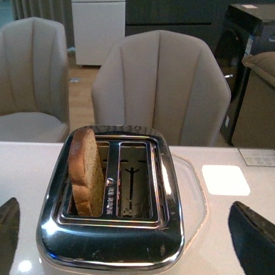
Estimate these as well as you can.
The axial distance from the jaws to the toaster @ (x=111, y=258) is 4 in.
To be level with the bread @ (x=85, y=172), the gripper must still advance 7 in.
The arm's lateral step to align the jaws with the bread @ (x=85, y=172) is 1 in left.
